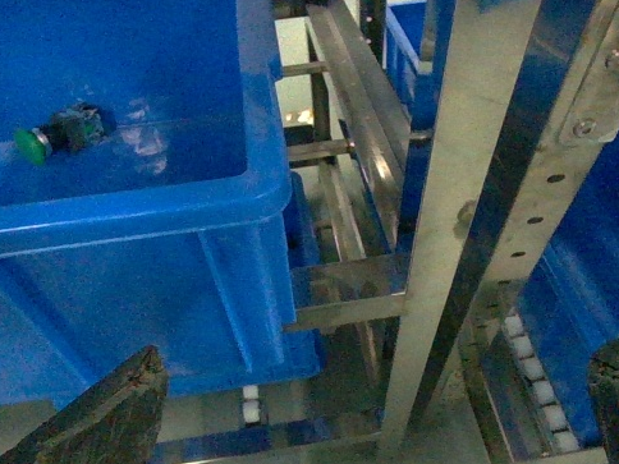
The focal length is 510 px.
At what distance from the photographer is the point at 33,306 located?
25.0 cm

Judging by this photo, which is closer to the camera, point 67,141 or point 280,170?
point 280,170

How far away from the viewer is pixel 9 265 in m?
0.23

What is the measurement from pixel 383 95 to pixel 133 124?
0.28m

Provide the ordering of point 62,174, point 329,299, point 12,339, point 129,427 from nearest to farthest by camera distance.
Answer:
point 129,427 < point 12,339 < point 329,299 < point 62,174

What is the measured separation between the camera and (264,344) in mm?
303

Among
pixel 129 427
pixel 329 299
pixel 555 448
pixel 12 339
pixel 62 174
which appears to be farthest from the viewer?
pixel 555 448

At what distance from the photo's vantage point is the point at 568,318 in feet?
1.99

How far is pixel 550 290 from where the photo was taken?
632 mm

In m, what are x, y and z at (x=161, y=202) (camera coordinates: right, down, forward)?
(-0.059, -0.012, 0.207)

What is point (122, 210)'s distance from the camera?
8.08 inches

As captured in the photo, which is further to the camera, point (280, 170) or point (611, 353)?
point (280, 170)

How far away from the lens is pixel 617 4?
247 millimetres

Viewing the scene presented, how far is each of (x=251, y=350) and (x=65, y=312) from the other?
0.10 meters

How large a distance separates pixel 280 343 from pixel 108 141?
1.150 ft

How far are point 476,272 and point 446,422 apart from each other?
18.18 inches

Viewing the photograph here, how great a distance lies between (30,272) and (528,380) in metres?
0.69

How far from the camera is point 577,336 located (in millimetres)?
599

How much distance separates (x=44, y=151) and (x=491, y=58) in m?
0.44

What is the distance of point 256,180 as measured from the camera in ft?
0.70

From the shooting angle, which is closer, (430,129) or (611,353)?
(611,353)

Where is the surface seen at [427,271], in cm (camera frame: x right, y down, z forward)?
(8.7, 2.9, 37.1)

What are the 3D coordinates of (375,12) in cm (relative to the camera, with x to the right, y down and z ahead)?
(12.0, -39.8, 93.3)
